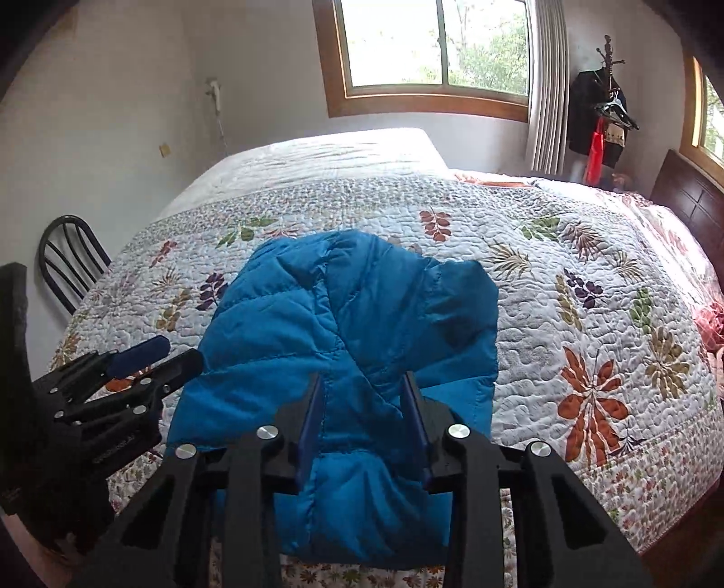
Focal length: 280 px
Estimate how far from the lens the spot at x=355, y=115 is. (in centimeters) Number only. 157.3
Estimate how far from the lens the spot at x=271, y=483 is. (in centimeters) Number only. 6.1
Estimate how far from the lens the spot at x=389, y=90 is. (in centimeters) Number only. 147.9
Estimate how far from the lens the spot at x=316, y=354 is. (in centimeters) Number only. 17.1
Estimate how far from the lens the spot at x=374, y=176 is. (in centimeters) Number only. 63.2
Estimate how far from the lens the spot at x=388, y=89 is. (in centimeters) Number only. 147.9
